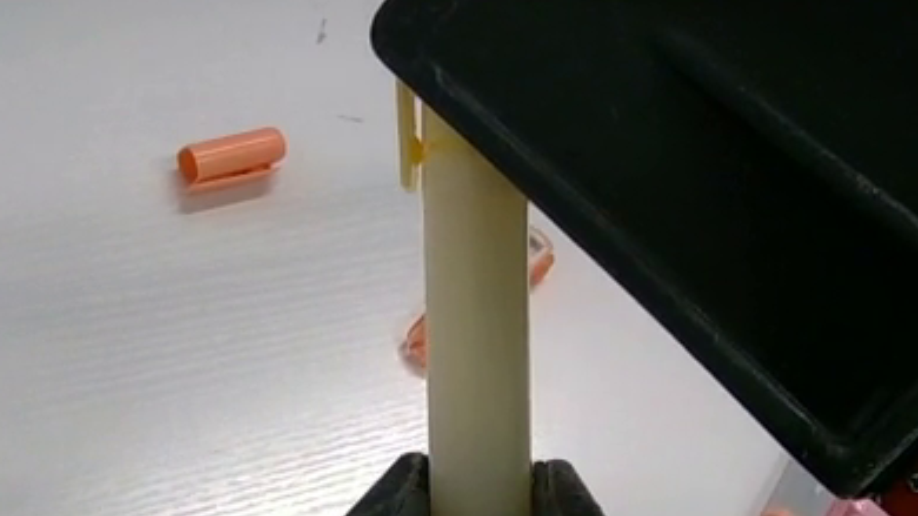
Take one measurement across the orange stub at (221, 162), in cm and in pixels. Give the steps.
True span: about 4.2 cm
Edges: (179, 173), (284, 148)
Apparent span = sqrt((284 - 179)^2 + (173 - 148)^2) = 108 px
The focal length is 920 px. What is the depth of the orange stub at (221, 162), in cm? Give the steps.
Depth = focal length * true span / apparent span = 920 * 4.2 / 108 = 35.8 cm
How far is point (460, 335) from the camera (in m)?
0.12
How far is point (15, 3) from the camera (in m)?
0.38
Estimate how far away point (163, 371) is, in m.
0.32
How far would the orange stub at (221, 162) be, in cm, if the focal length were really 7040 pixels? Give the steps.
Depth = focal length * true span / apparent span = 7040 * 4.2 / 108 = 273.8 cm
